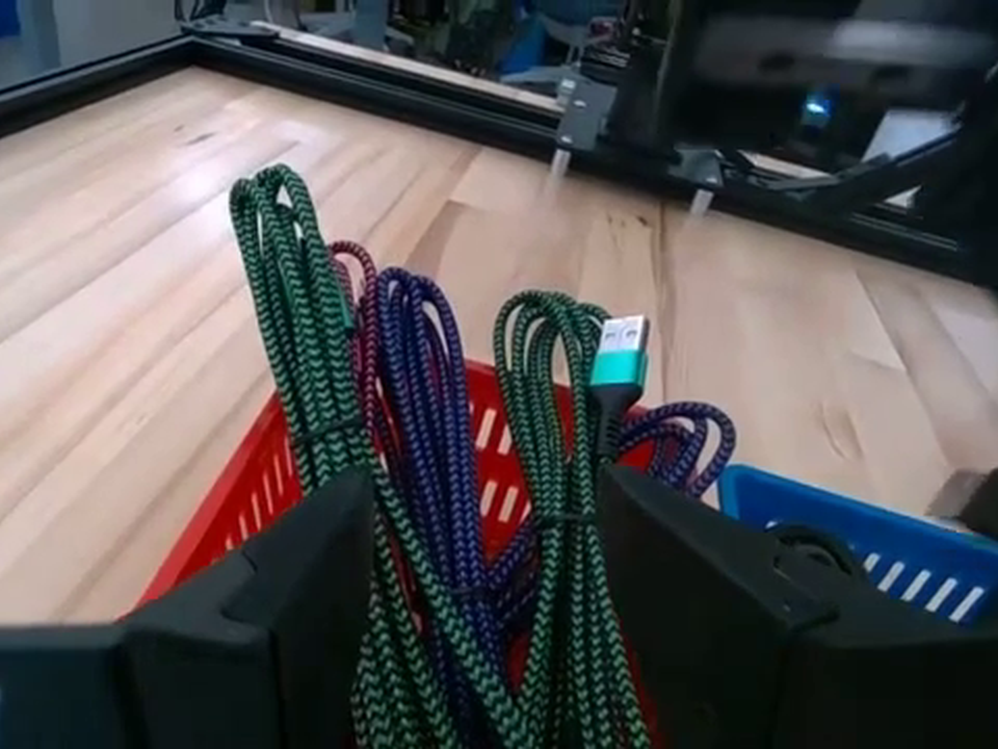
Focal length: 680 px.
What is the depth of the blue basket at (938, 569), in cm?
17.5
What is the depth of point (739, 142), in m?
0.15
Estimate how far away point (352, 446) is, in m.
0.14
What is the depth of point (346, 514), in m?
0.08
